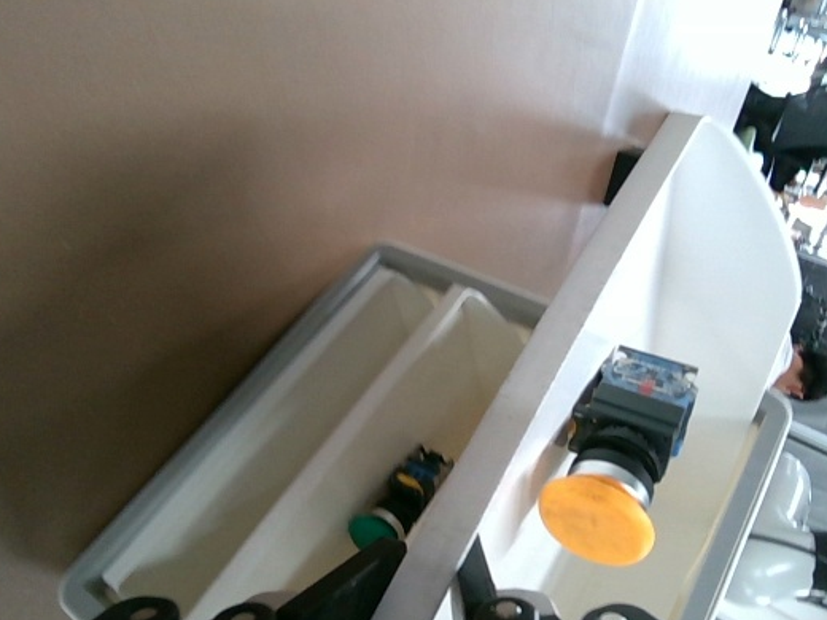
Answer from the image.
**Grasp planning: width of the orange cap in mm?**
36 mm.

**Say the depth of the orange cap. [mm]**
199 mm.

